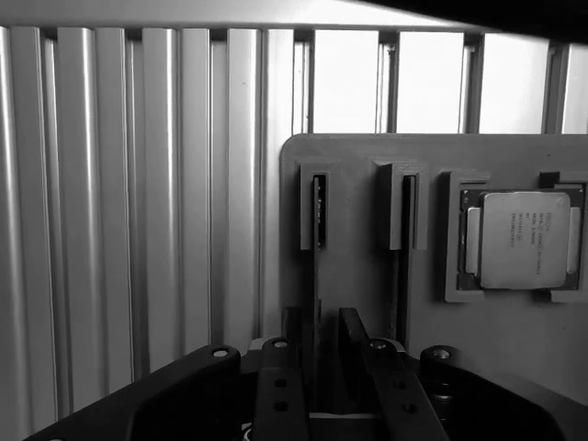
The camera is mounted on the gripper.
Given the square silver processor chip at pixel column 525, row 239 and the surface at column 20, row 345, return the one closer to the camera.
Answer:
square silver processor chip at pixel column 525, row 239
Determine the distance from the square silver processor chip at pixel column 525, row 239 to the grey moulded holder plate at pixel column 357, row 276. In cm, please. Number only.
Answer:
7.4
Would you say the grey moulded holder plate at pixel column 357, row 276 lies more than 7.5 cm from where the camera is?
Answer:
Yes.
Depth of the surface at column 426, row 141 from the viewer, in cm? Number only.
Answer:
16.6
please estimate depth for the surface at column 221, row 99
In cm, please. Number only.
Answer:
17.4
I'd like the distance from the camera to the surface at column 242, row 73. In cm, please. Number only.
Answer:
17.1
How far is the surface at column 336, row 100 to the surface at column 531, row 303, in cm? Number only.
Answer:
13.4
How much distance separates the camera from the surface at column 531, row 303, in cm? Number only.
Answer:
17.1
